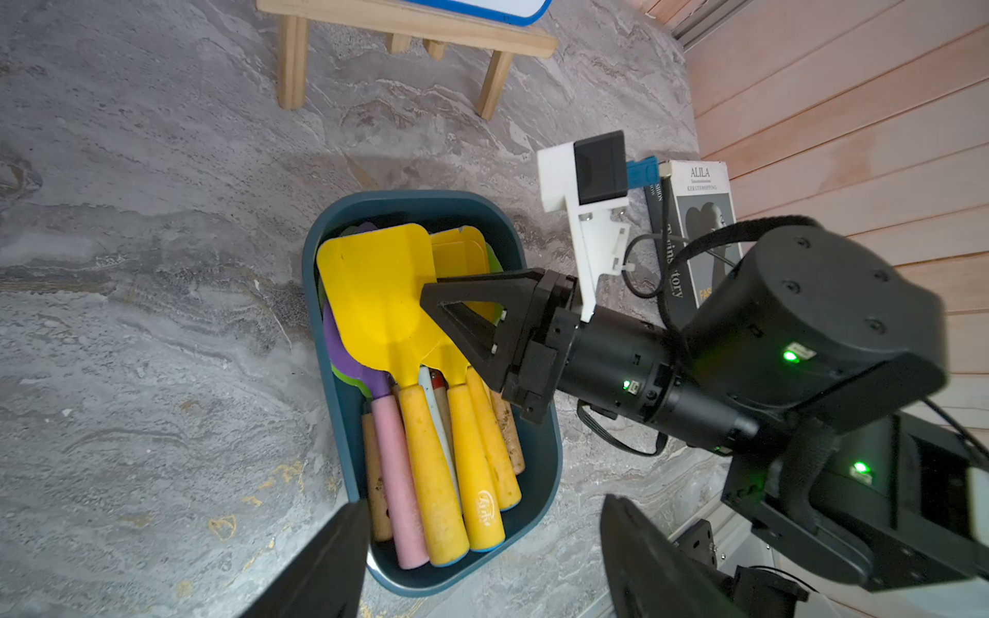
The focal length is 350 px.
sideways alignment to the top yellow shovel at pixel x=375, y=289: left by 2.8 in
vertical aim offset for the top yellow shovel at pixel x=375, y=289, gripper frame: up by 0.1 in
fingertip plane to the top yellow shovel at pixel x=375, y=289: 5.6 in
